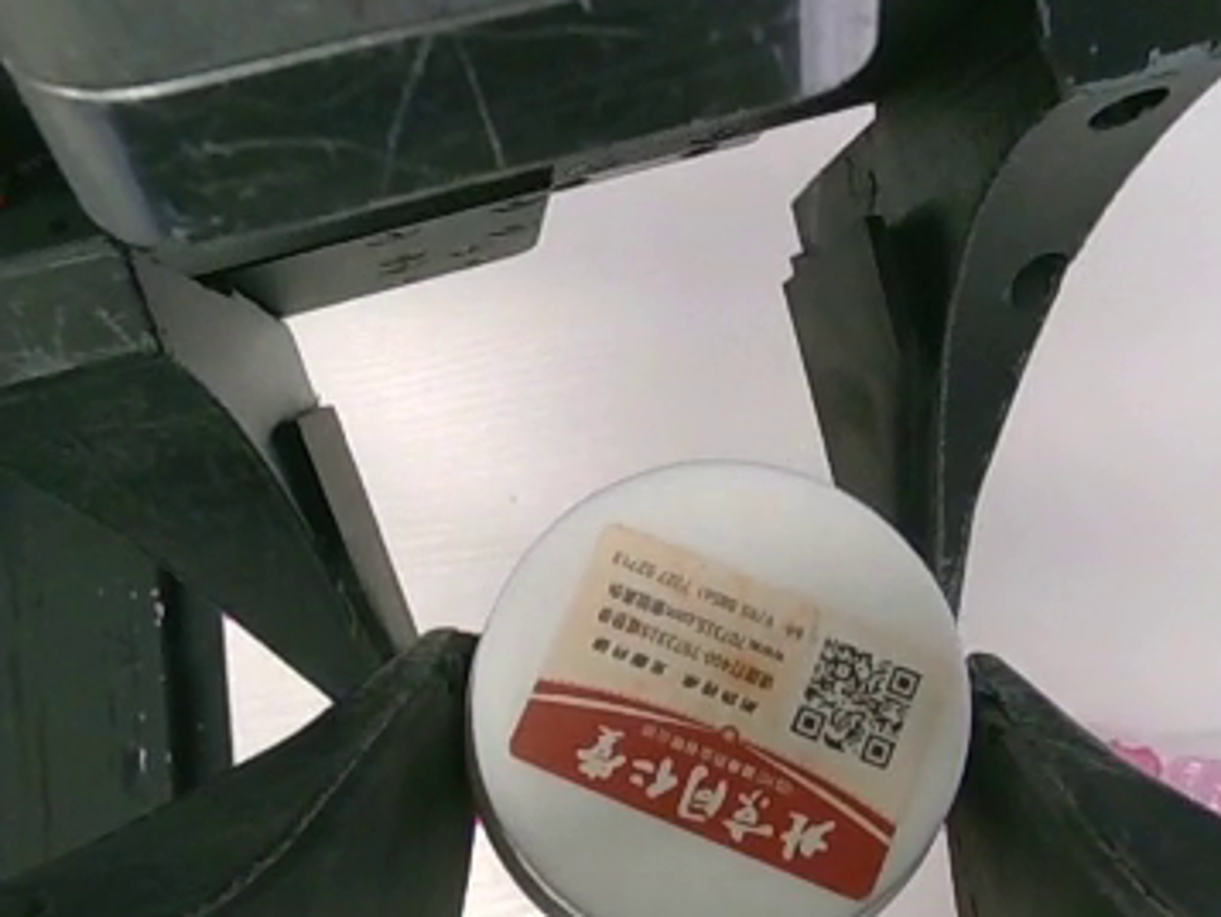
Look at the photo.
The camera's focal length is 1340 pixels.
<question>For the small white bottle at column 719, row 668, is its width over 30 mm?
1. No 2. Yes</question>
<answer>2. Yes</answer>
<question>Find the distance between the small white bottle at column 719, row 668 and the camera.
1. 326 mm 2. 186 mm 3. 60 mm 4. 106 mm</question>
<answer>4. 106 mm</answer>
